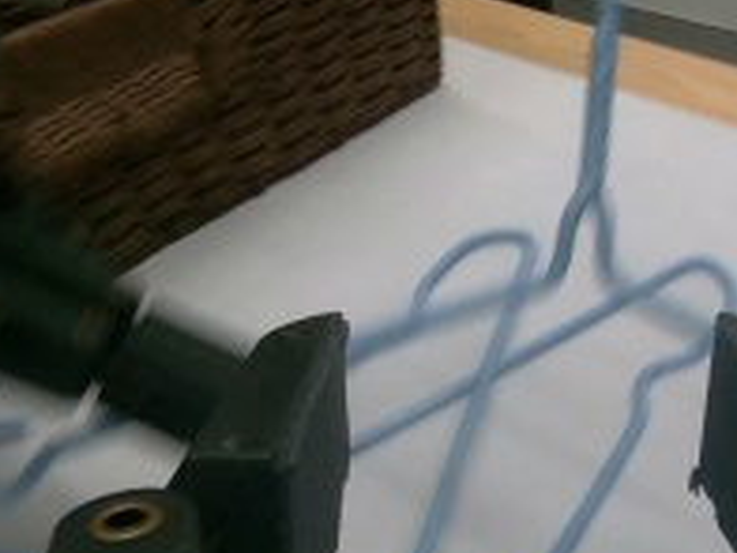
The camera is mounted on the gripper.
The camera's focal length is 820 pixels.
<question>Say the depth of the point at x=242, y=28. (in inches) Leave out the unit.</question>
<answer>14.3</answer>
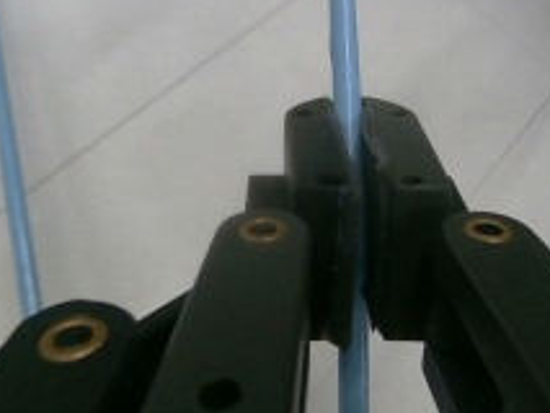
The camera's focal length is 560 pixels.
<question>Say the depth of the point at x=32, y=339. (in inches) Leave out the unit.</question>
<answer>2.5</answer>
